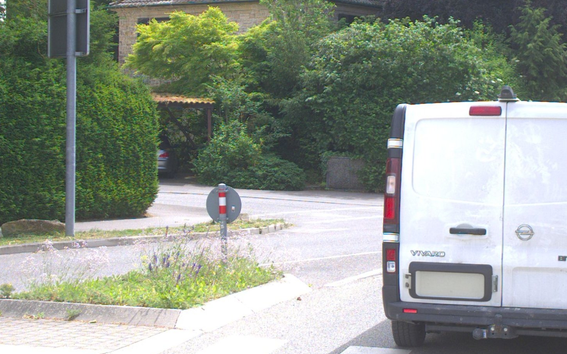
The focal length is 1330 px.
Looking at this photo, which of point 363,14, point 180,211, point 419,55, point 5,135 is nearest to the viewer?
point 5,135

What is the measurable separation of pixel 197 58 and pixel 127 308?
1359 inches

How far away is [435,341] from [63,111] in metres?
17.3

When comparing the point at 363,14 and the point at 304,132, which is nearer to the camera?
the point at 304,132

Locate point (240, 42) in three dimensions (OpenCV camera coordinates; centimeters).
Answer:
(-151, -465, 4624)

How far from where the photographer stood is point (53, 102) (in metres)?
26.0

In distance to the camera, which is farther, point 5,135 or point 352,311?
point 5,135

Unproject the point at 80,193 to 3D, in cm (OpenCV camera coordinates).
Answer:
(-406, 33, 2666)

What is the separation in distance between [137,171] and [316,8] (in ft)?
64.8

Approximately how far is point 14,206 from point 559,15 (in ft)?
87.8

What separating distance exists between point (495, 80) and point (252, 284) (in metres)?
31.0

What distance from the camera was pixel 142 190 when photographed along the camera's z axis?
28.2 m

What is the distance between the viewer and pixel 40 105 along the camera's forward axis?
25.6 metres

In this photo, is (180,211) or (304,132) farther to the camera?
(304,132)

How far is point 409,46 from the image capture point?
42624 mm

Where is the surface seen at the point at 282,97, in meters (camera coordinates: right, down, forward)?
(-0.04, -2.69, 45.09)

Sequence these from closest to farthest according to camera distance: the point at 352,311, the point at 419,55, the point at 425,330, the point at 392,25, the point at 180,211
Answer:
1. the point at 425,330
2. the point at 352,311
3. the point at 180,211
4. the point at 419,55
5. the point at 392,25

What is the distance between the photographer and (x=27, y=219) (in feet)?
84.4

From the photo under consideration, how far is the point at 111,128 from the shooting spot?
27.4 meters

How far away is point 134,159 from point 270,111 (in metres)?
18.6

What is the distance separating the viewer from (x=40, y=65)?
26.0 metres

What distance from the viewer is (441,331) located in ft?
31.1

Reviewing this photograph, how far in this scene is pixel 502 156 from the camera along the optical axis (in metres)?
9.44
